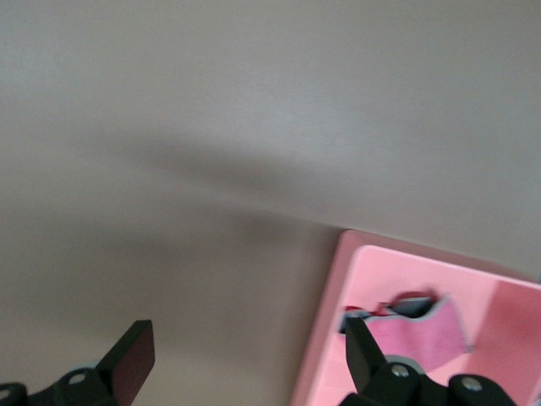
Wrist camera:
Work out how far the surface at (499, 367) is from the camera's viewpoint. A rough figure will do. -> Approx. 42 cm
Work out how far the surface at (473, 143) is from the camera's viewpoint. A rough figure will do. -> Approx. 41 cm
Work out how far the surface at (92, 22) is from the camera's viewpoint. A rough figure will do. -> Approx. 38 cm
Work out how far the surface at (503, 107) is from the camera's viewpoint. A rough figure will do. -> Approx. 40 cm
